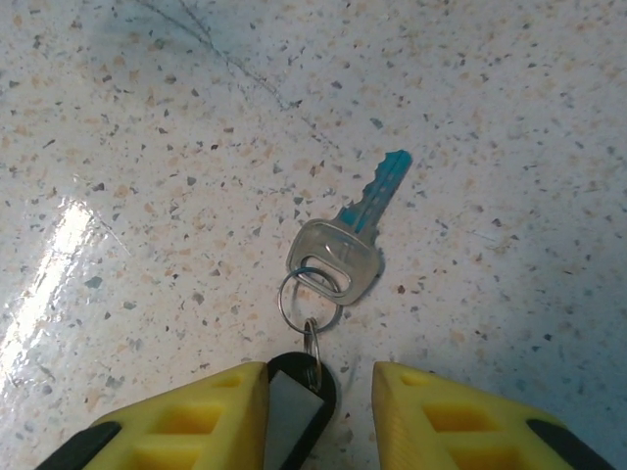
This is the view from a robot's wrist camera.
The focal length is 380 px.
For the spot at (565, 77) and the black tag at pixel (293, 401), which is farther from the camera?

The farther one is the spot at (565, 77).

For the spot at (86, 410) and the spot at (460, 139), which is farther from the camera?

The farther one is the spot at (460, 139).

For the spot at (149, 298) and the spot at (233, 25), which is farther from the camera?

The farther one is the spot at (233, 25).

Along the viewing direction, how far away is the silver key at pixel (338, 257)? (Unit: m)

About 0.112 m.

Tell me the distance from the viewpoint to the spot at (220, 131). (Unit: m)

0.119 m, roughly.

